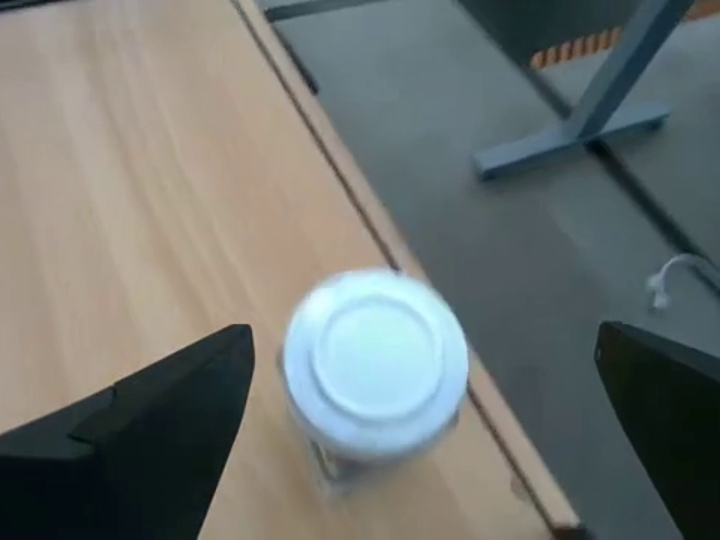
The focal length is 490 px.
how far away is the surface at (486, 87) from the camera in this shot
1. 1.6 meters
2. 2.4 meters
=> 1. 1.6 meters
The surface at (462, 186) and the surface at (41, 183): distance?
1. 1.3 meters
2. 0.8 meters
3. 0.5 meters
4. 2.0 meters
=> 1. 1.3 meters
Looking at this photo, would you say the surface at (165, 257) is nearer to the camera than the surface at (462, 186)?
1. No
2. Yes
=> 2. Yes
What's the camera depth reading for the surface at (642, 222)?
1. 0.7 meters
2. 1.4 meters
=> 2. 1.4 meters
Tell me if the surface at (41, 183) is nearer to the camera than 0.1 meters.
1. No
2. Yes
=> 1. No
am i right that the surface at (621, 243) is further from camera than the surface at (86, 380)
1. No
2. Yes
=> 2. Yes
